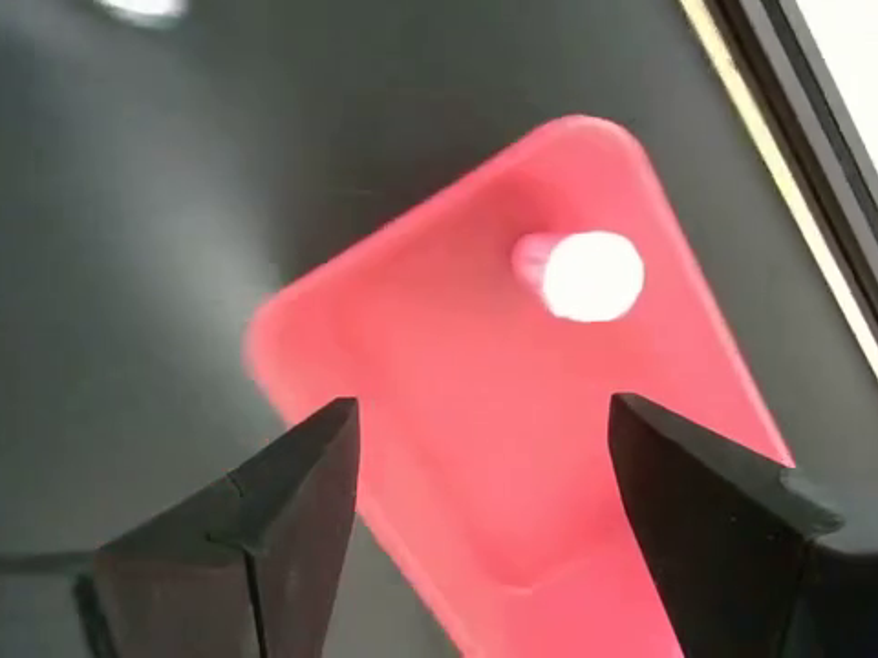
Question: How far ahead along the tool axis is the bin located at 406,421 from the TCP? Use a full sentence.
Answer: The approach depth from the fingertips to the bin located at 406,421 is about 12.0cm.

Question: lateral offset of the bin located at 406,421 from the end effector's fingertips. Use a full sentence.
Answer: The side-to-side move that centers the gripper on the bin located at 406,421 is 2.5cm to the left.

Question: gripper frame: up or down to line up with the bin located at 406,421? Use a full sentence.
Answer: In gripper coordinates, pointing straight at the bin located at 406,421 requires the gripper to move down.

